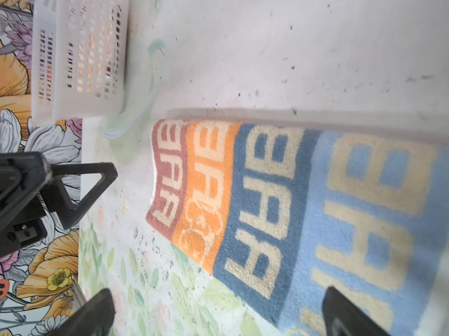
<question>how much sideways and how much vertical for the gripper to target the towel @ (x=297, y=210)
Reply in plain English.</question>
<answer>Aiming the tool tip at the towel @ (x=297, y=210) without moving forward requires 5.4 centimetres right and 0.8 centimetres up.</answer>
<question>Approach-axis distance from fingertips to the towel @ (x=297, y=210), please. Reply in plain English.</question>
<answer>The fingertips would draw level with the towel @ (x=297, y=210) after a forward move of 5.3 centimetres.</answer>
